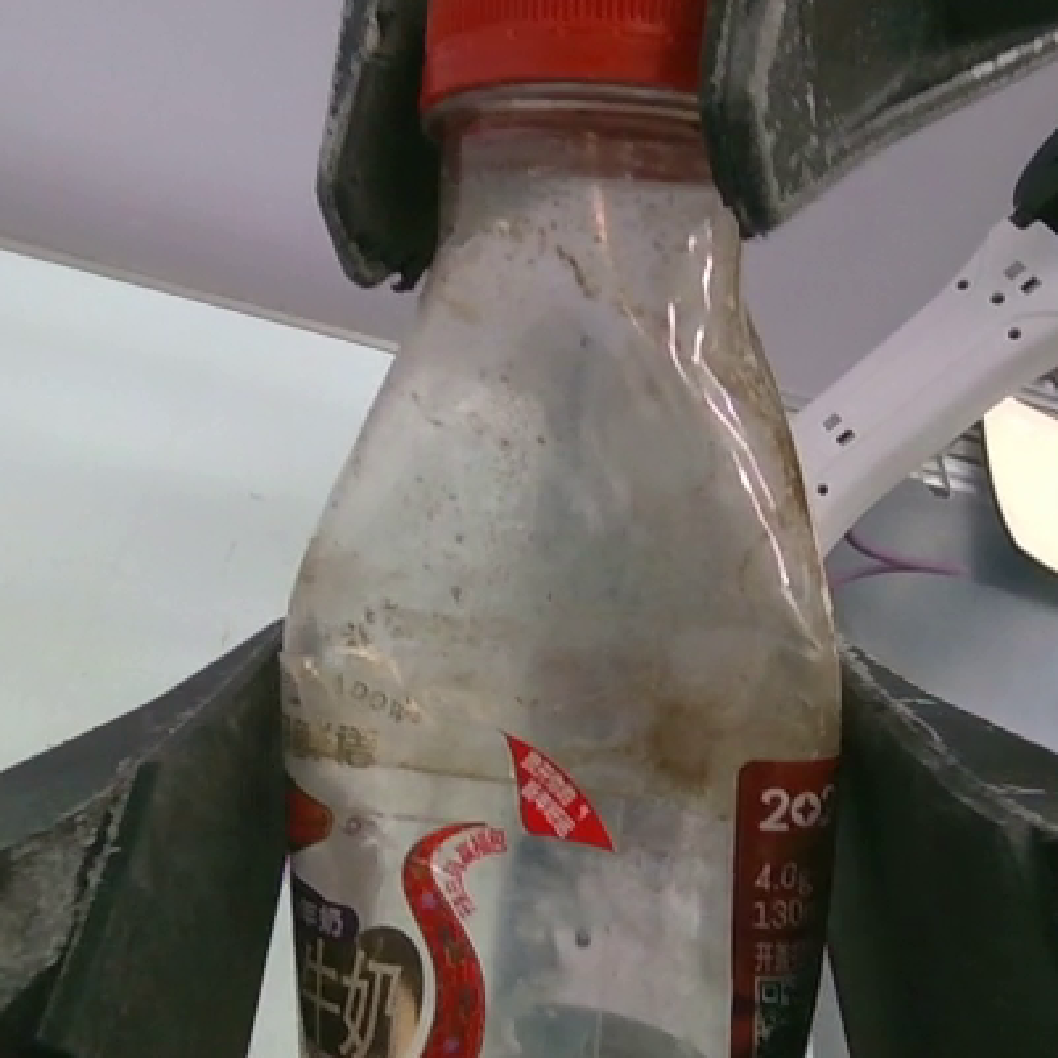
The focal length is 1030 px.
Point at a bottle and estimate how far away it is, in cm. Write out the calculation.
Location: (563, 711)
Endpoints: (320, 526), (808, 526)
Span in pixels = 808 - 320 = 488 px
True span ≈ 5.4 cm
Depth = focal length × true span / span in pixels = 1030 × 5.4 / 488 = 11.4 cm
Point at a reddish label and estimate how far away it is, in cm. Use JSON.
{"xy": [779, 898], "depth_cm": 10.9}
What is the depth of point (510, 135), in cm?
10.9
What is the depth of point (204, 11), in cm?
65.1
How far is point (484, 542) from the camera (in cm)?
10.8
